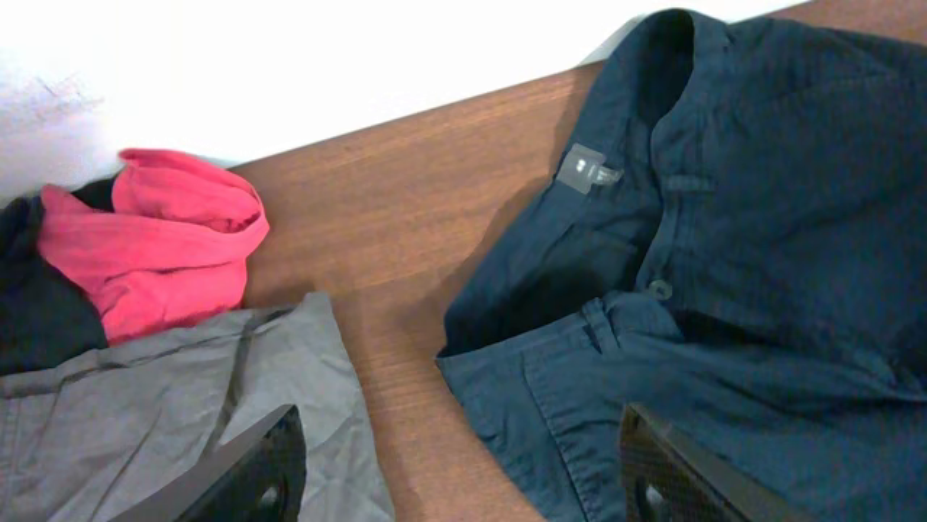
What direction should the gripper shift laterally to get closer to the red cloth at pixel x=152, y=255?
Left
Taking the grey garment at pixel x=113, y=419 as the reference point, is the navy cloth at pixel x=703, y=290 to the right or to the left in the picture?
Right
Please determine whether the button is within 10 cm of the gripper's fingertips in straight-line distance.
No
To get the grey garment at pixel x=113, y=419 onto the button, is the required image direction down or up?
Up
